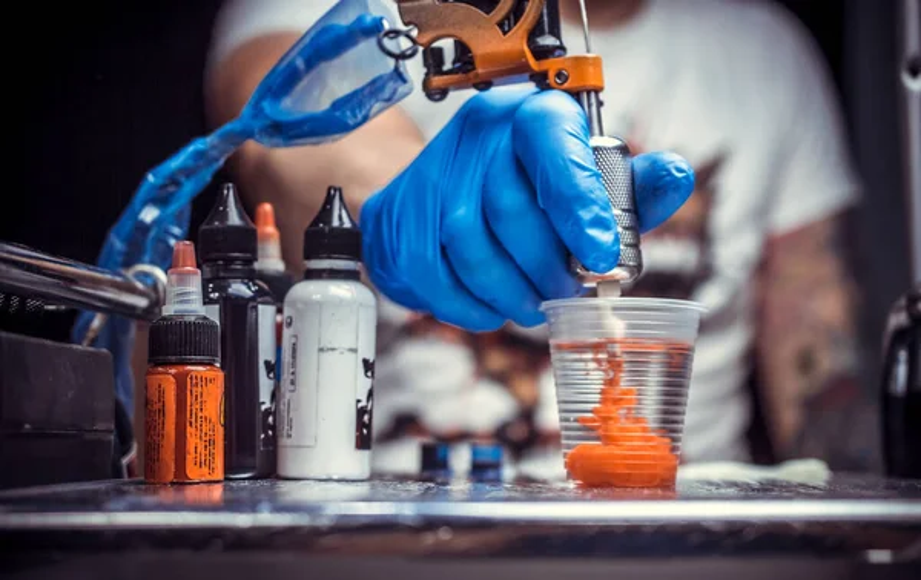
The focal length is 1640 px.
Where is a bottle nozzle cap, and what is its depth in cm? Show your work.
Pixel: (227, 230)
Edge pixels: (226, 260), (229, 183)
Apparent size = sqrt((229 - 226)^2 + (260 - 183)^2) = 77 px
Physical size ≈ 3.4 cm
Distance = focal length * physical size / apparent size = 1640 * 3.4 / 77 = 72.4 cm
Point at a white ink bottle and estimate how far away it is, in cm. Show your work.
Pixel: (329, 356)
Edge pixels: (323, 479), (335, 187)
Apparent size = sqrt((335 - 323)^2 + (479 - 187)^2) = 292 px
Physical size ≈ 12.8 cm
Distance = focal length * physical size / apparent size = 1640 * 12.8 / 292 = 71.9 cm
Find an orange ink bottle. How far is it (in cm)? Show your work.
Pixel: (184, 382)
Edge pixels: (184, 241), (184, 481)
Apparent size = 481 - 241 = 240 px
Physical size ≈ 9.7 cm
Distance = focal length * physical size / apparent size = 1640 * 9.7 / 240 = 66.3 cm
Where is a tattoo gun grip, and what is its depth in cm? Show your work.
Pixel: (622, 212)
Edge pixels: (616, 138), (619, 284)
Apparent size = sqrt((619 - 616)^2 + (284 - 138)^2) = 146 px
Physical size ≈ 6.3 cm
Distance = focal length * physical size / apparent size = 1640 * 6.3 / 146 = 70.8 cm
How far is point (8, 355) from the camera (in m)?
0.605
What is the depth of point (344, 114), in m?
0.792
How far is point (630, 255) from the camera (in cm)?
70.3
